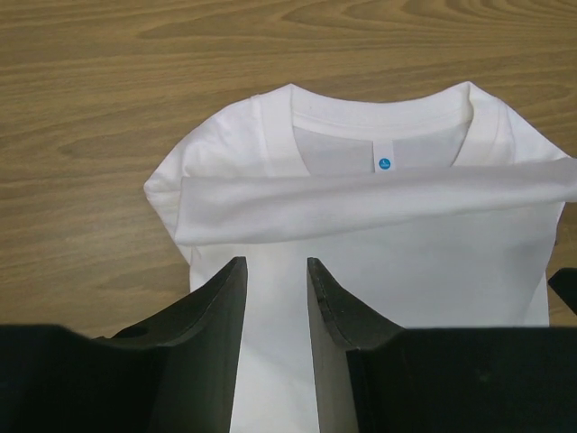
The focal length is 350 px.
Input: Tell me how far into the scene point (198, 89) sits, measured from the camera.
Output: 241 mm.
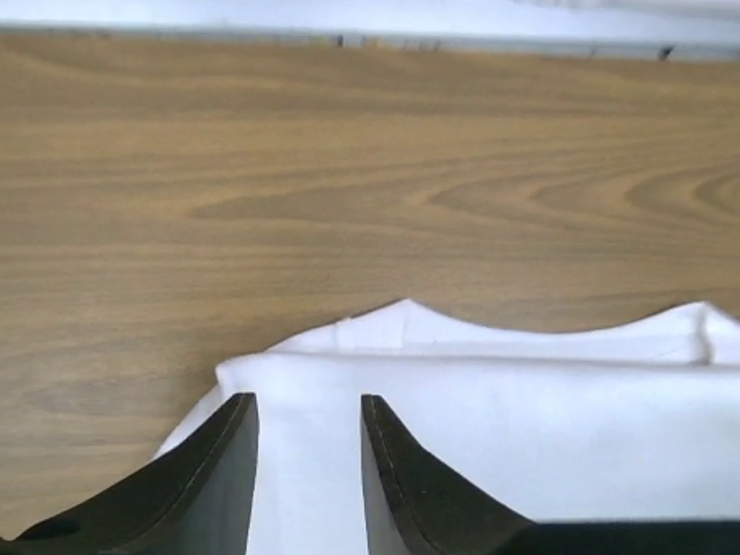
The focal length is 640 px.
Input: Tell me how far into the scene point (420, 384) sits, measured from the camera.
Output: 256 mm.
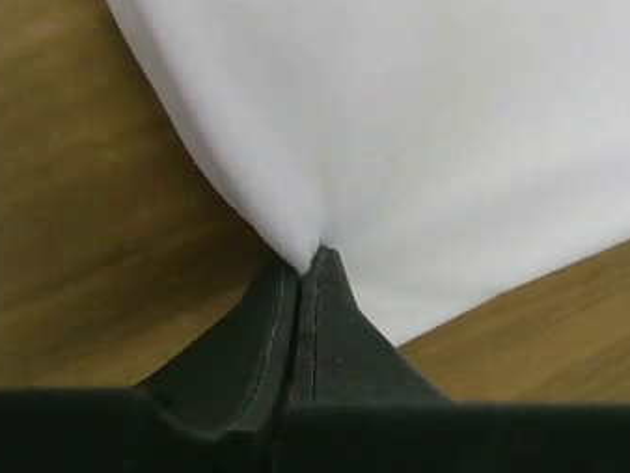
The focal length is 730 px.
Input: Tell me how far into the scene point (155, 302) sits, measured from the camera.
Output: 152 mm.
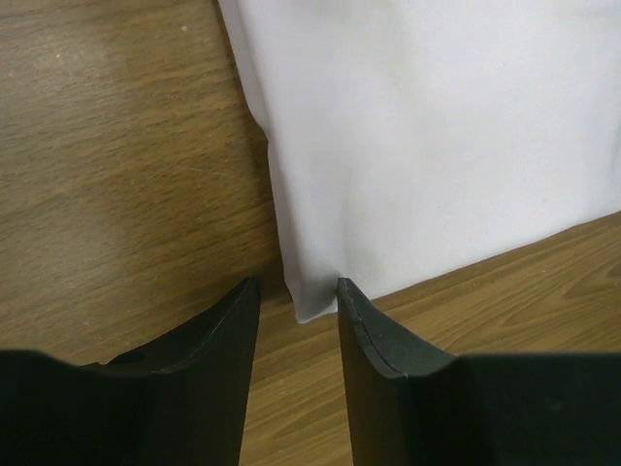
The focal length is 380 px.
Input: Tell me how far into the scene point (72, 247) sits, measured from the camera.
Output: 123 mm.
